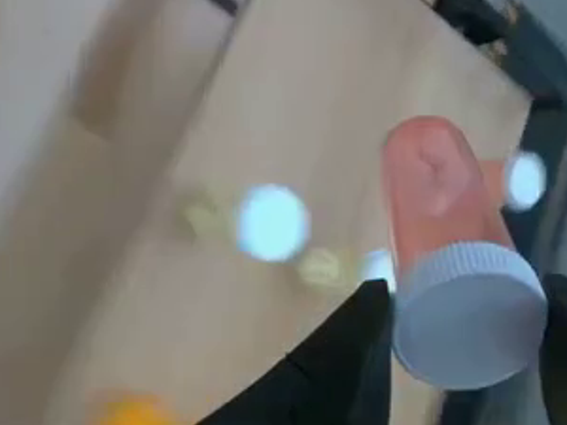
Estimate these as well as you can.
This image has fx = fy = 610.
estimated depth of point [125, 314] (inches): 10.2
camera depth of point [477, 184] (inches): 4.8
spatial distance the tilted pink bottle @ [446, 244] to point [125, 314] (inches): 7.2
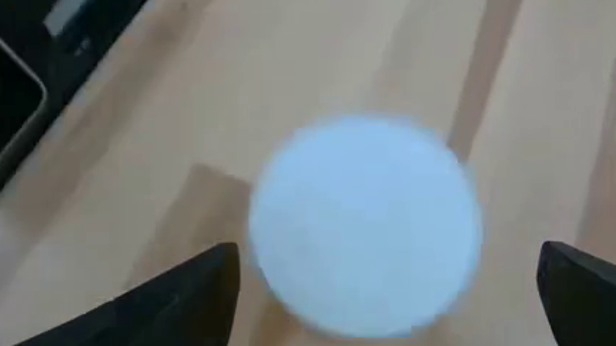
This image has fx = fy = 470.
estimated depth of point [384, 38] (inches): 7.4
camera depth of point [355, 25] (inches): 7.6
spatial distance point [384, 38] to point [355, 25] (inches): 0.5
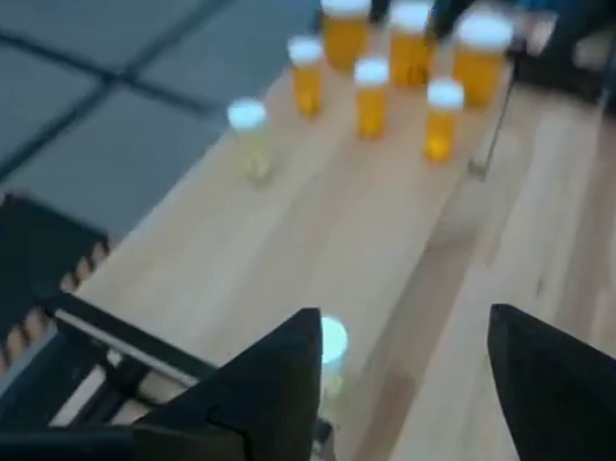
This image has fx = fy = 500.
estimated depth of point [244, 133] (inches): 14.2
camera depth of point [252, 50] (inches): 91.2
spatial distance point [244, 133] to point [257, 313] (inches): 5.0
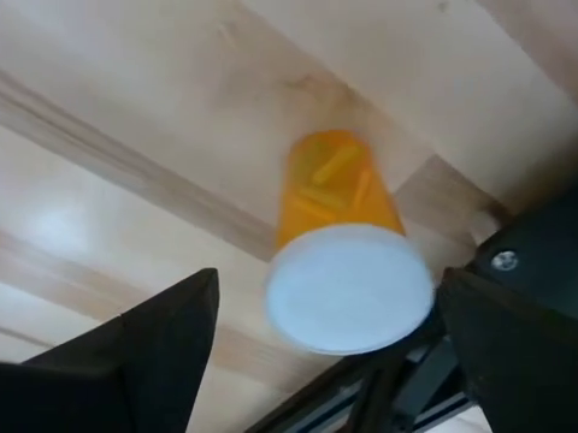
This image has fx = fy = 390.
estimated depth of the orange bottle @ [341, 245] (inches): 3.8
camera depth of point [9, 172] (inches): 6.2
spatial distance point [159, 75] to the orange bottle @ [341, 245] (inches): 3.5
